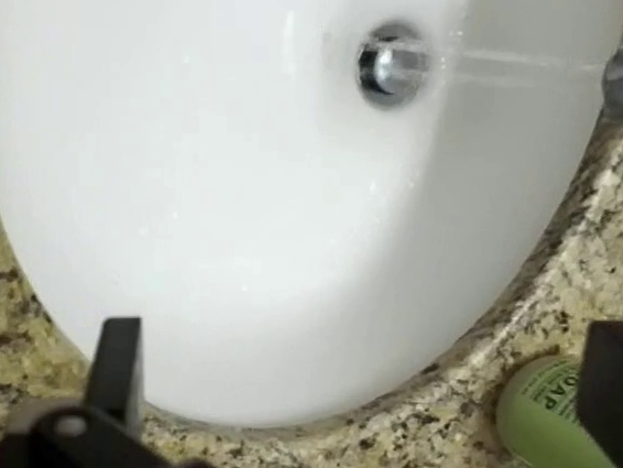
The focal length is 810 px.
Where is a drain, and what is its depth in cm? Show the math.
Position in the image: (393, 65)
Endpoints: (364, 93), (420, 37)
Span in pixels = √((420 − 364)² + (93 − 37)²) = 79 px
Actual span ≈ 5.6 cm
Distance = focal length × actual span / span in pixels = 810 × 5.6 / 79 = 57.4 cm
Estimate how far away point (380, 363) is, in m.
0.471
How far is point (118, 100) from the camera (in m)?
0.451
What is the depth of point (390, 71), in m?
0.556
